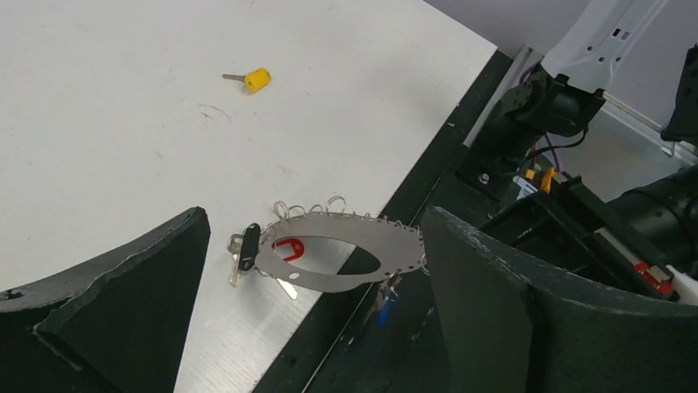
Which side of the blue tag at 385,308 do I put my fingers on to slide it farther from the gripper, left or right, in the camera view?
Left
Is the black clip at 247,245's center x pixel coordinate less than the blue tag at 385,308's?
Yes
